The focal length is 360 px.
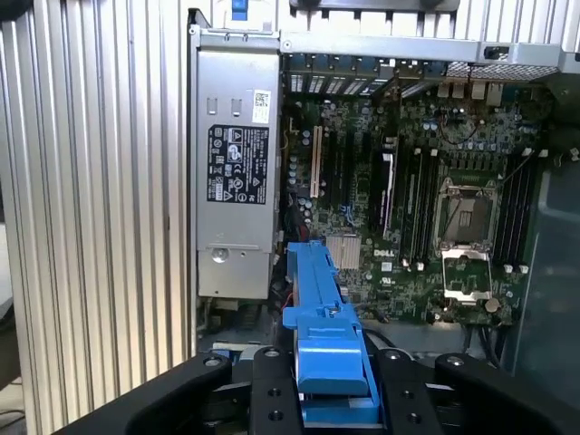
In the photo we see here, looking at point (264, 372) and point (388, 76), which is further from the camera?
point (388, 76)

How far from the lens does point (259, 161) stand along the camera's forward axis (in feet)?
1.000

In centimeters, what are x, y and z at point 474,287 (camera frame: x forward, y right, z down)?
(47.7, 24.7, 8.7)

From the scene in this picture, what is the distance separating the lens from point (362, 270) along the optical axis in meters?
0.474

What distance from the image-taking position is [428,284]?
477 millimetres

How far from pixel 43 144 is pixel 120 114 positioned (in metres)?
0.117

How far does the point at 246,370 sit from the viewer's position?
0.113 meters

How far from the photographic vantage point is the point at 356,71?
327 mm

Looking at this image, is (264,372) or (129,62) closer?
(264,372)

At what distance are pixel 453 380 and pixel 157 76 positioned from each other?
0.473 meters

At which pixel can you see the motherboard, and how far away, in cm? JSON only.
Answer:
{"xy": [408, 218], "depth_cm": 45.8}

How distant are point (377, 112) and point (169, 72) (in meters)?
0.268

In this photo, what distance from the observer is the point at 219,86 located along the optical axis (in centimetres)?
29.2

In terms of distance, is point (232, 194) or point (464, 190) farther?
point (464, 190)

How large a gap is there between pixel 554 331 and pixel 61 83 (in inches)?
27.12

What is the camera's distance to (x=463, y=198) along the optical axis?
1.491 ft

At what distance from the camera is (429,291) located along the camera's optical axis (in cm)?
48.0

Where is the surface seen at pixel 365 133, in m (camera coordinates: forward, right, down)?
(0.439, 0.093, -0.109)
